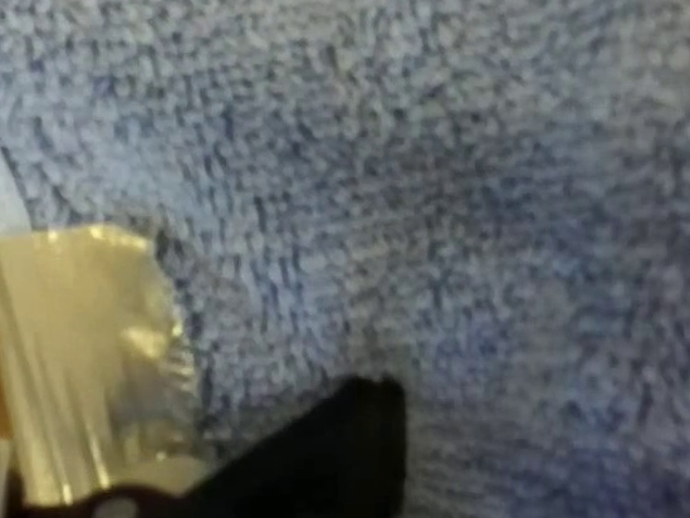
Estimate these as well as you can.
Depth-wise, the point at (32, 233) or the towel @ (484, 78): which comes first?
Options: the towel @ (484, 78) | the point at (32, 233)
the towel @ (484, 78)
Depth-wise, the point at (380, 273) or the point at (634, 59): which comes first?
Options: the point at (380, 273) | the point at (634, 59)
the point at (634, 59)
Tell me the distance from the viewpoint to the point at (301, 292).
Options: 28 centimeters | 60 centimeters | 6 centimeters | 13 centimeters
13 centimeters
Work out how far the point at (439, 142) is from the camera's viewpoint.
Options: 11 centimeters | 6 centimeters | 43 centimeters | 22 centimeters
11 centimeters
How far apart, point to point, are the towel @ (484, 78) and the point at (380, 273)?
3 centimeters
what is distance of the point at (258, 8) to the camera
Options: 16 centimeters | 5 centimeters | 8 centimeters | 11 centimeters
11 centimeters
